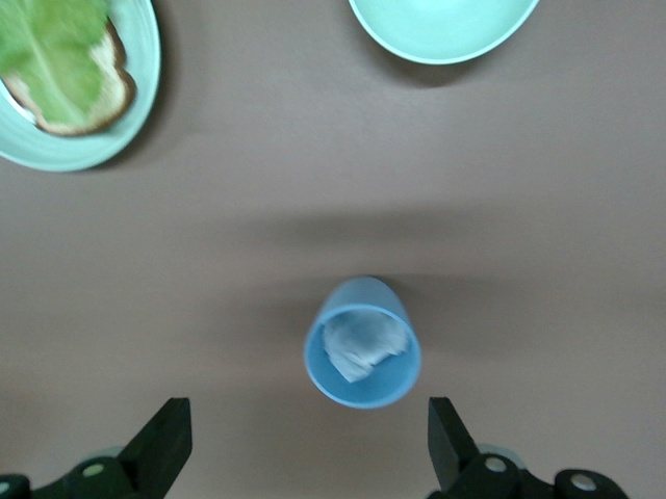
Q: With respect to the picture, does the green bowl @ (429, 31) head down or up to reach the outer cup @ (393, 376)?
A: down
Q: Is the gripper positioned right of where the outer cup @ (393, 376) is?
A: no
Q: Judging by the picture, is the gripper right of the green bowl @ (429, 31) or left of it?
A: left
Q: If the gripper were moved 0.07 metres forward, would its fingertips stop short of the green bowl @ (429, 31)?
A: yes
